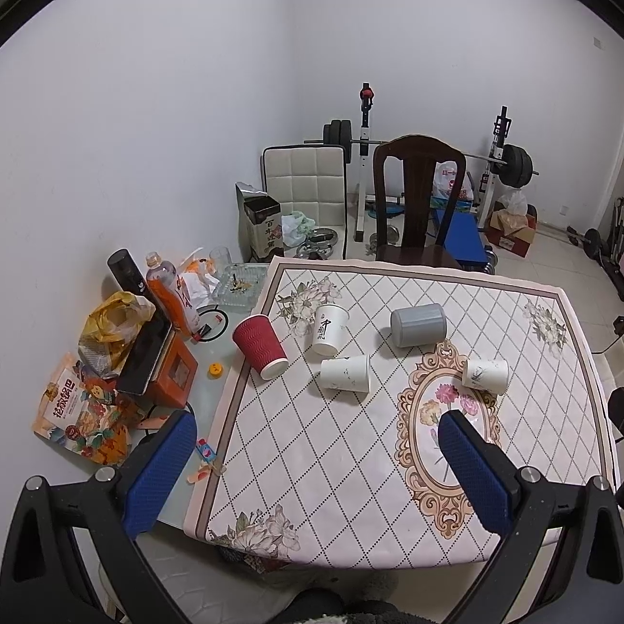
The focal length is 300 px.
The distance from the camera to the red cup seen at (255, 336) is 21.9 inches.
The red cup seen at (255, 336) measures 2.8 inches across.
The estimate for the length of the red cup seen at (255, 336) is 5.0 inches.
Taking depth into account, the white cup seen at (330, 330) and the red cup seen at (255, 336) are 5.7 inches apart.
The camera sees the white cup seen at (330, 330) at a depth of 22.6 inches.
